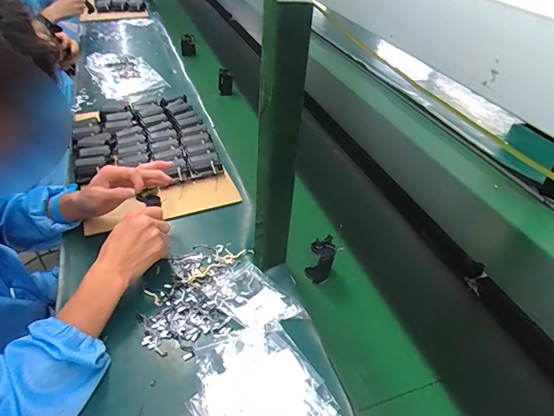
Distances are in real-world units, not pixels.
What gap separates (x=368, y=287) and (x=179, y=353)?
1.060 feet

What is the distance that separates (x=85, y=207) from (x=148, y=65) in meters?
0.76

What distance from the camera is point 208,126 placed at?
952 millimetres

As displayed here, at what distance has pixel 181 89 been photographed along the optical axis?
1.11 m

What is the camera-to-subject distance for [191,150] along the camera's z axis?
860mm

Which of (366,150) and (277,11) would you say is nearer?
(277,11)

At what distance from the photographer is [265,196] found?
0.55 m

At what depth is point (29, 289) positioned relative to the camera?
737 mm

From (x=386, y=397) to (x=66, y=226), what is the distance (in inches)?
23.83

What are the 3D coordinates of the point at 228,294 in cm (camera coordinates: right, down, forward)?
(-7.5, 13.5, 60.7)

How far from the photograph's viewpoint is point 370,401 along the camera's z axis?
50.5 cm

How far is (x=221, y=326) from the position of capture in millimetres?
565

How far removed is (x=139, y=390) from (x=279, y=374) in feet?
0.59

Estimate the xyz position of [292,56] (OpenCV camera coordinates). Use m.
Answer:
(0.017, -0.164, 0.422)

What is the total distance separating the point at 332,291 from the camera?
0.65 meters

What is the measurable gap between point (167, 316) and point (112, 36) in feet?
4.24

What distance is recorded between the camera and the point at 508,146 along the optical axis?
1055 mm

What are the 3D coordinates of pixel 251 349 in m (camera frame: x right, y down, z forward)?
(-0.035, 0.193, 0.531)

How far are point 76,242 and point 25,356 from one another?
0.27 metres

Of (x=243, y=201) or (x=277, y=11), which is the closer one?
(x=277, y=11)

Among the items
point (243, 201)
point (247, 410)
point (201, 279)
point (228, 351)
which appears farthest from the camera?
point (243, 201)

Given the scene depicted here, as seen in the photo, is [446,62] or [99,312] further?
[99,312]

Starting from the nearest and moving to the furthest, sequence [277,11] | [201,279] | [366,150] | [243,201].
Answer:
1. [277,11]
2. [201,279]
3. [243,201]
4. [366,150]
